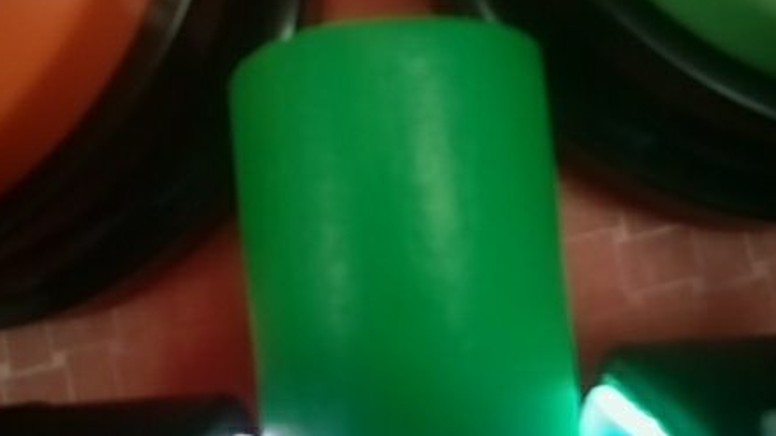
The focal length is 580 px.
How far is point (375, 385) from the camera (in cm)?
4.2
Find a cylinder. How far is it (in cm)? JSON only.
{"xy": [396, 173], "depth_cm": 4.3}
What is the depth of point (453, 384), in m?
0.042
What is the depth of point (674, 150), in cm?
5.9
